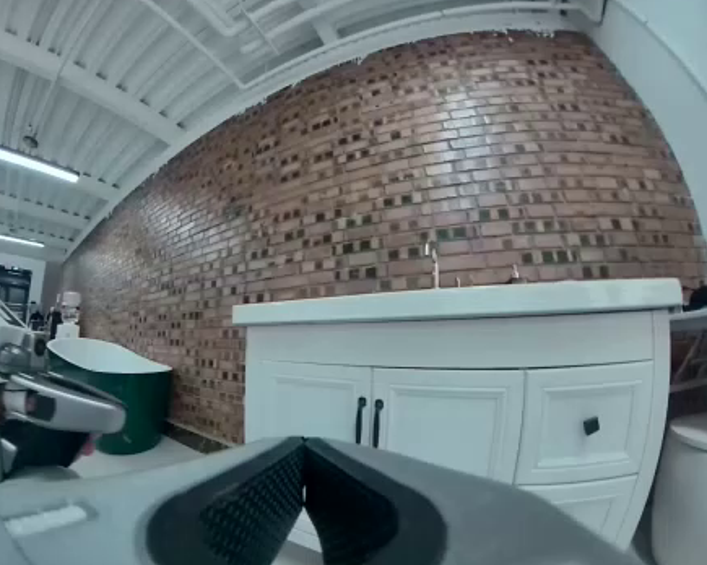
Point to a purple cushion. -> This image doesn't seem to have a purple cushion in it.
Give a pixel on any handles, and its distance along the optical axis in feet. -> (x=376, y=424), 1.5ft
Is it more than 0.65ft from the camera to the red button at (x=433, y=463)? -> There isn't a red button in this view.
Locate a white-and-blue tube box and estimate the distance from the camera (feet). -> The camera can't see the white-and-blue tube box from here.
